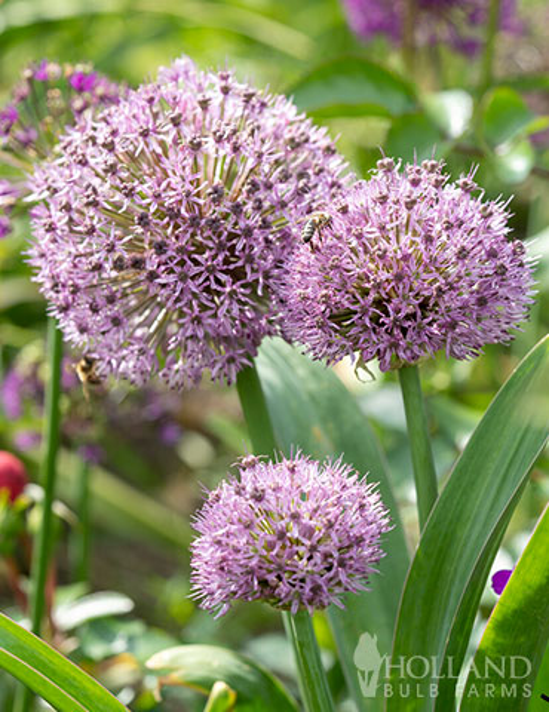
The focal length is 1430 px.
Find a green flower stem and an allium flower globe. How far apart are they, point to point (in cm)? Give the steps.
Green flower stem: at (419, 441), depth ≈ 49.8 cm
Allium flower globe: at (177, 224), depth ≈ 52.4 cm
Offset in the image plane ≈ 11.6 cm
Depth offset = 52.4 - 49.8 = 2.6 cm
Total distance = √(offset in the image plane² + depth offset²) = √(11.6² + 2.6²) = 11.9 cm
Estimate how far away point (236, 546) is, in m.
0.459
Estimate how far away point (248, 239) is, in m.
0.521
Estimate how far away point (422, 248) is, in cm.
48.2
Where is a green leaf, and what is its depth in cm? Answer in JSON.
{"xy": [352, 91], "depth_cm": 75.8}
